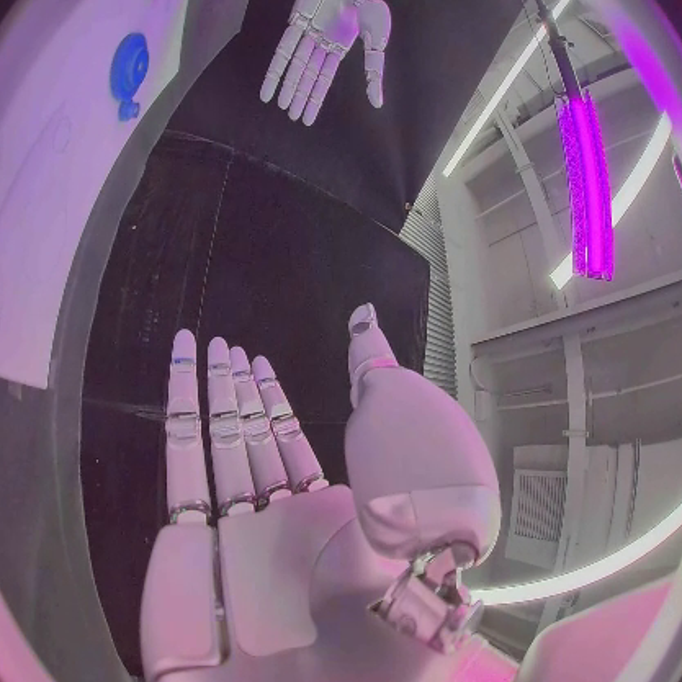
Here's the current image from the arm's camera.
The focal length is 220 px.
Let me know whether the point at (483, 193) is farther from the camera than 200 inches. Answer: No
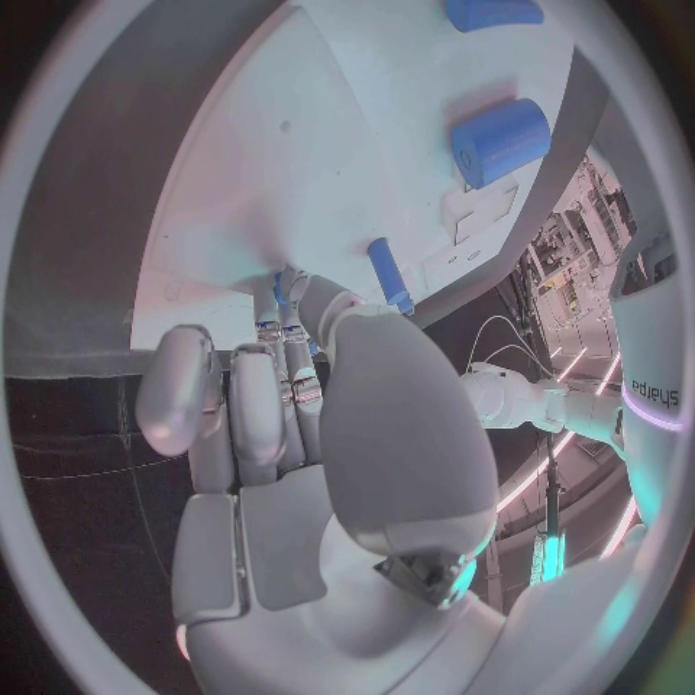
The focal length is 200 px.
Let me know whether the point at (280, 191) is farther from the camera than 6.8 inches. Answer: No
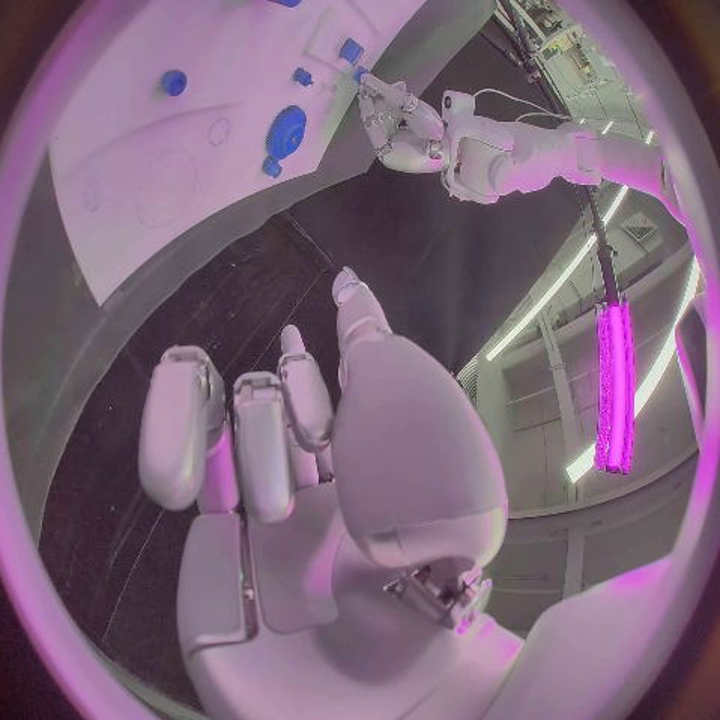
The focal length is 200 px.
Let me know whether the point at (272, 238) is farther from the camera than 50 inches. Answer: No
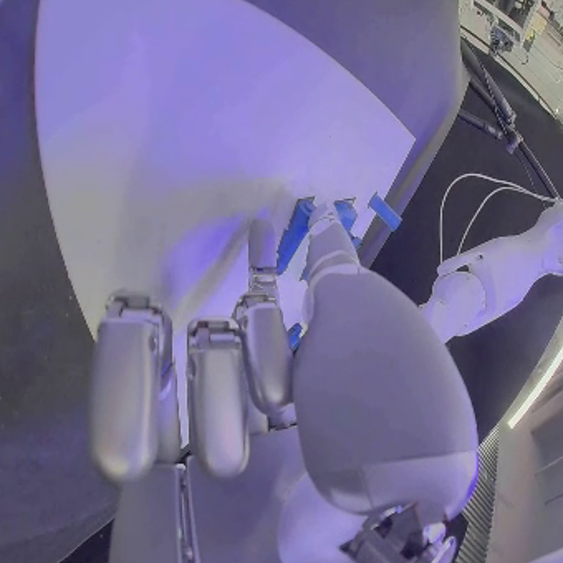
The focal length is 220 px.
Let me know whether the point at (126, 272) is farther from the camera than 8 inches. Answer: No
